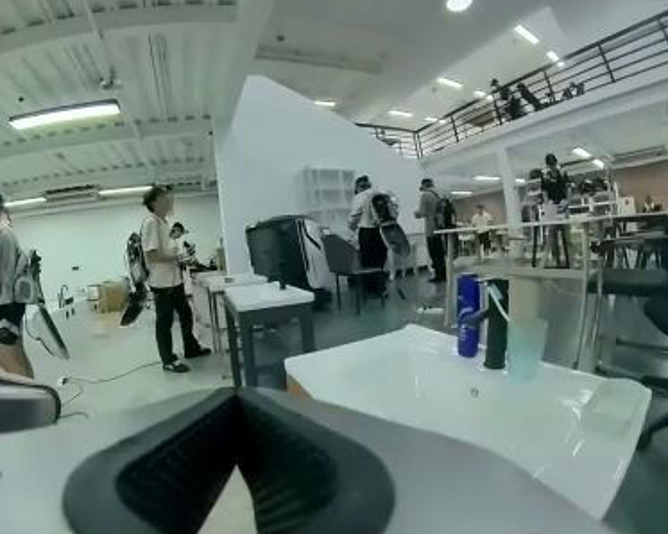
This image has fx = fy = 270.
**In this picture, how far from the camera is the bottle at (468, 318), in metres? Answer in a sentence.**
The bottle at (468, 318) sits about 0.48 meters away.

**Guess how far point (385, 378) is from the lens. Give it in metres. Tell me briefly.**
Approximately 0.56 meters.

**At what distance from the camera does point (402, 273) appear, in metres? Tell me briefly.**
Around 4.60 meters.

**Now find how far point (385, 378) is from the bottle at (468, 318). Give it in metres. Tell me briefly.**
Approximately 0.20 meters.

